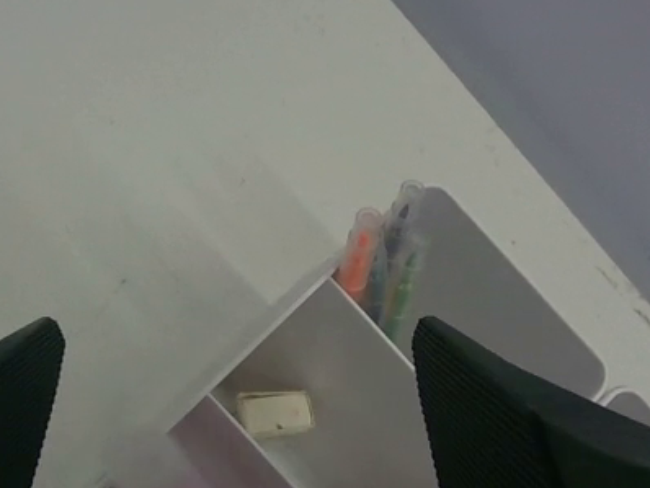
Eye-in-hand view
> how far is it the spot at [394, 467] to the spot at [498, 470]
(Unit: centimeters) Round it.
about 15 centimeters
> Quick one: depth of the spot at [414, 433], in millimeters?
about 229 millimeters
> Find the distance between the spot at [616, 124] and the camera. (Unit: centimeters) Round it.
about 48 centimeters
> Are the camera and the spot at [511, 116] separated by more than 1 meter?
no
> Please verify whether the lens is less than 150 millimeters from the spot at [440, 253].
no
